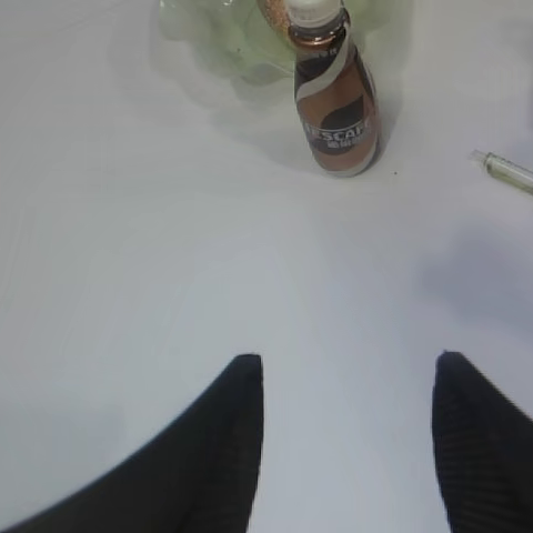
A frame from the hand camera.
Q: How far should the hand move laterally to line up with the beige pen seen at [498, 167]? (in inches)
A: My estimate is 4.6 in right.
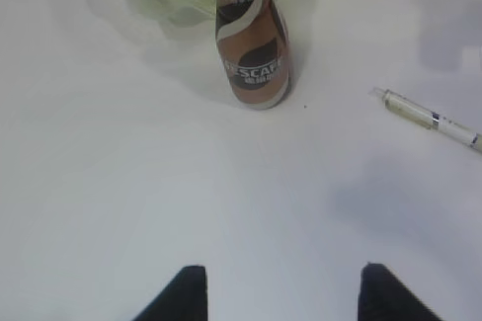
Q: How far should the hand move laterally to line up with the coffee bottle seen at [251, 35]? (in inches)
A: My estimate is 0.8 in left.
